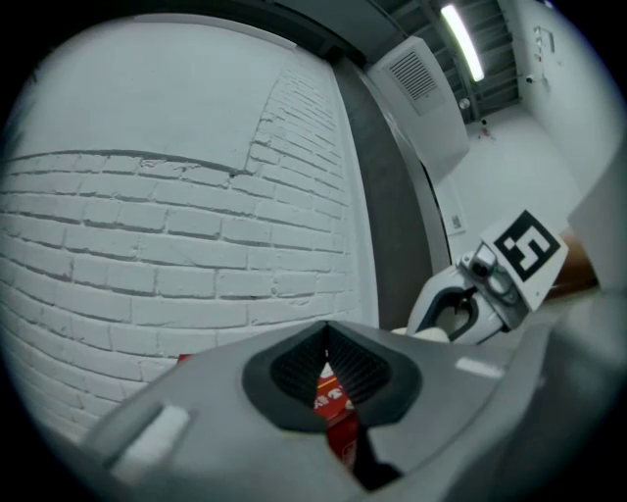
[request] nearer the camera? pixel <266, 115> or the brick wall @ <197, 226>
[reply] Closer: the brick wall @ <197, 226>
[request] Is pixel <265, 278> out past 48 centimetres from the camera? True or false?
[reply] false
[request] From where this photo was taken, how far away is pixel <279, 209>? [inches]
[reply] It's 15.2 inches away.
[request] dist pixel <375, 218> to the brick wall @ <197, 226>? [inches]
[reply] Somewhere around 21.7 inches.
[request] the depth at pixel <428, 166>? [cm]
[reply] 210.0 centimetres.
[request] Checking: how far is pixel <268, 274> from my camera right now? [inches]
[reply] Around 13.3 inches.
